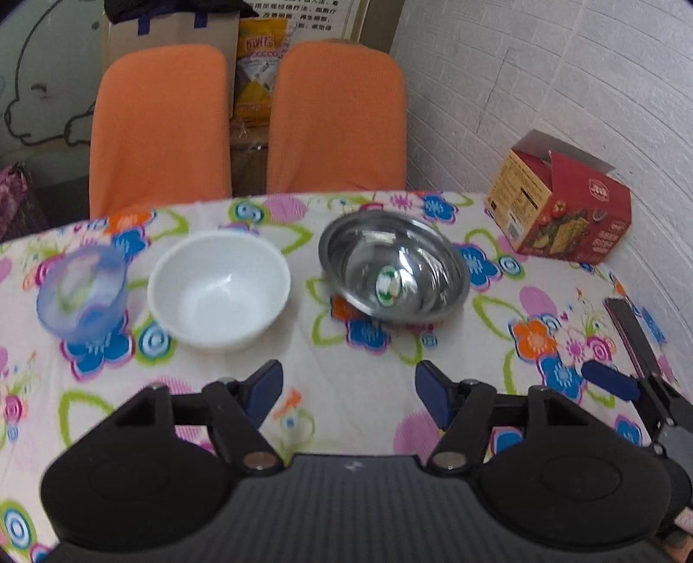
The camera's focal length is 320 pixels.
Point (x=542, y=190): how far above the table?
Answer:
Its height is 101 millimeters.
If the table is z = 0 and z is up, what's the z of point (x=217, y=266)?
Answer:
It's 20 millimeters up.
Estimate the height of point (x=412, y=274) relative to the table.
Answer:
Its height is 16 millimeters.
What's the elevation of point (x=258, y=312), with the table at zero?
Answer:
It's 0 millimeters up.
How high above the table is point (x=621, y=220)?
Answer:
Its height is 108 millimeters.
